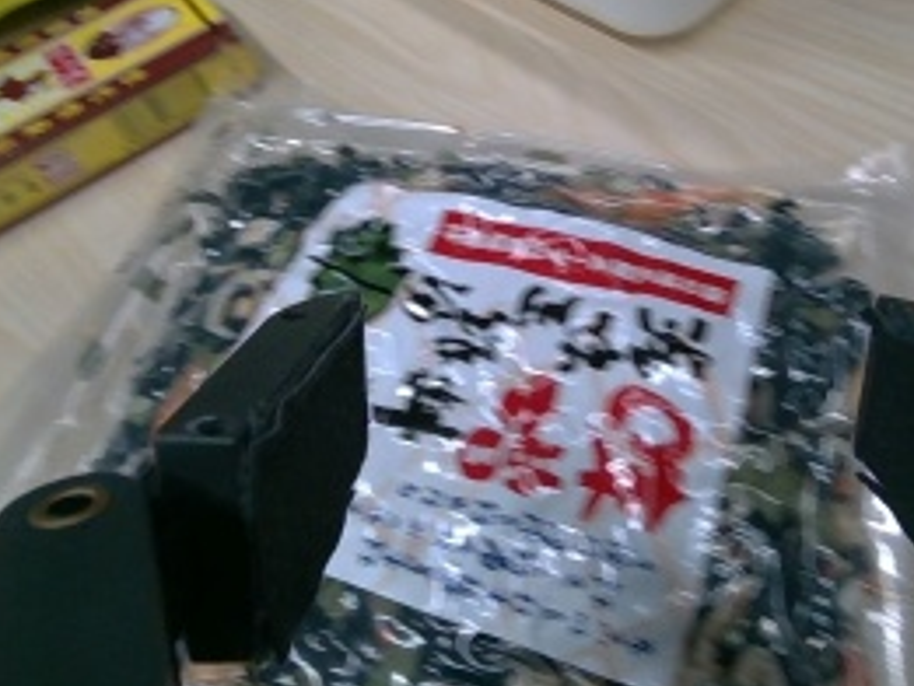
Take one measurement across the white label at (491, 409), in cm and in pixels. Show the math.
Actual size ~ 9.9 cm
Edges: (440, 614), (541, 210)
Apparent size = sqrt((541 - 440)**2 + (614 - 210)**2) = 416 px
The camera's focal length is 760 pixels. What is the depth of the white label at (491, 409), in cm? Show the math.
Depth = focal length * actual size / apparent size = 760 * 9.9 / 416 = 18.1 cm
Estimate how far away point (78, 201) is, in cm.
24.7
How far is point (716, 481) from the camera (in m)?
0.15
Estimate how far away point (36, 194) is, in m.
0.24
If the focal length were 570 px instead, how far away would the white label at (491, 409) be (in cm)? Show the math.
Depth = focal length * actual size / apparent size = 570 * 9.9 / 416 = 13.6 cm
